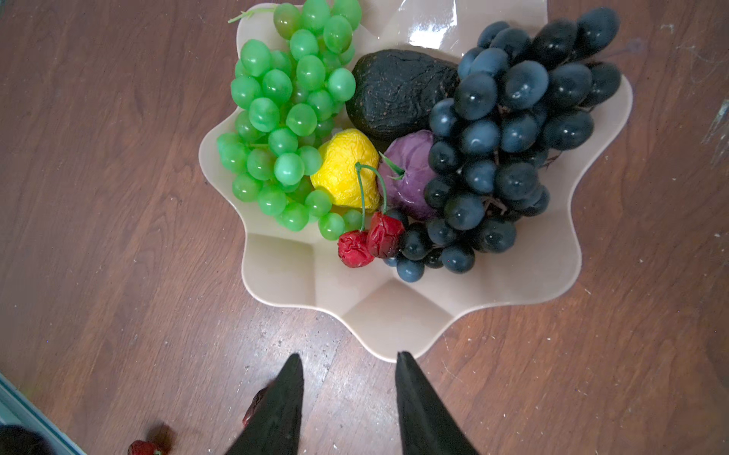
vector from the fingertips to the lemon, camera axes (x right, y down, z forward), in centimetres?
(-0.1, -9.7, 7.9)
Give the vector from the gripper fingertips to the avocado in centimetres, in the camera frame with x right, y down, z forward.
(3.5, -13.5, 7.0)
